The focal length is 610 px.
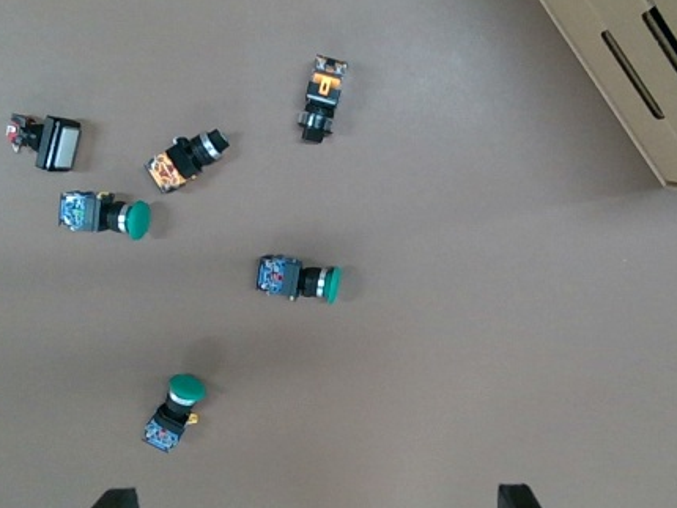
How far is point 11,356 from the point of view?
25.54 inches

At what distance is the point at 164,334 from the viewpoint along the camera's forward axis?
0.64 meters

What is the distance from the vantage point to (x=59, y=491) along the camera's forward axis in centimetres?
67.5

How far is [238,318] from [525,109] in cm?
35.2

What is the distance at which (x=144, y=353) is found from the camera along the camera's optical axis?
25.26 inches

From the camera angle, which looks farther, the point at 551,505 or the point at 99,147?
the point at 551,505

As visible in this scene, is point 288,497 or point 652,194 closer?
point 652,194

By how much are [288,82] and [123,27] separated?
163 millimetres

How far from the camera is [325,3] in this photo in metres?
0.57

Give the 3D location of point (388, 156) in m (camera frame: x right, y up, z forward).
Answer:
(0.049, 0.094, 0.595)

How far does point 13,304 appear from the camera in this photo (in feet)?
2.09

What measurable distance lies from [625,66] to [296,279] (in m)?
0.34

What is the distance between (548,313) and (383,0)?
347 millimetres

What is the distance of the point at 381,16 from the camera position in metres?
0.57

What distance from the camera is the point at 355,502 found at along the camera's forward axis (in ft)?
2.17

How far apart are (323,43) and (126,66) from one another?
0.620 ft

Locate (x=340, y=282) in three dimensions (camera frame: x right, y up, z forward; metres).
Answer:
(0.003, -0.029, 0.620)

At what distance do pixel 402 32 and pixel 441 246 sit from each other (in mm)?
207

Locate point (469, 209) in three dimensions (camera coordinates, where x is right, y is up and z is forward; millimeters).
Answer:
(130, 43, 601)

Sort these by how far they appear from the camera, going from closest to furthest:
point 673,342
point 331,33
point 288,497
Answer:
point 331,33 < point 673,342 < point 288,497

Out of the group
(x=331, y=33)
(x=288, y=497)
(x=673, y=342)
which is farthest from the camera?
(x=288, y=497)

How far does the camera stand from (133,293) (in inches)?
24.82
